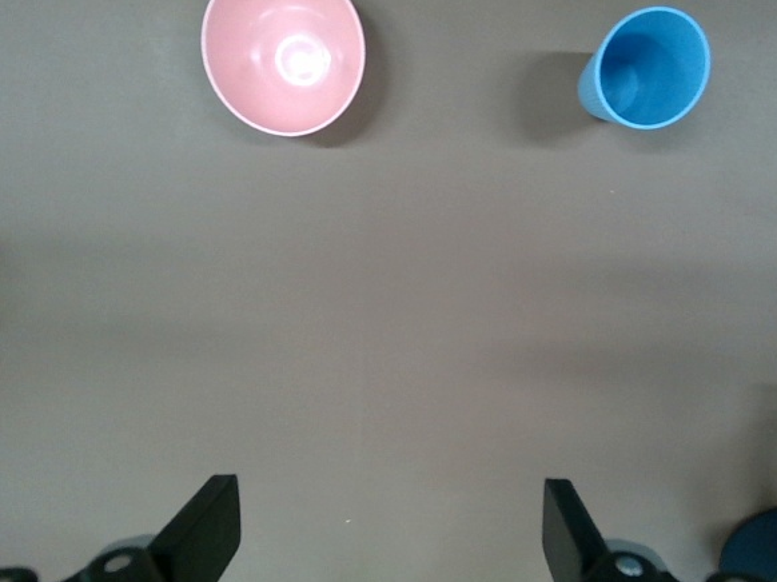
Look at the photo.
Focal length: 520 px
how far from the blue cup near (645, 78) are the gripper tips right now
In millimetres, please.
=> 438 millimeters
how much to nudge the hand left or right for the pink bowl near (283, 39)
In millimetres, please.
=> Left 117 millimeters
quick one: wrist camera frame, up or down for the fingers to point at the pink bowl
=> Up
Is the gripper going to be short of the pink bowl even after moving 200 millimeters in the direction it points? Reply YES or NO.
=> YES
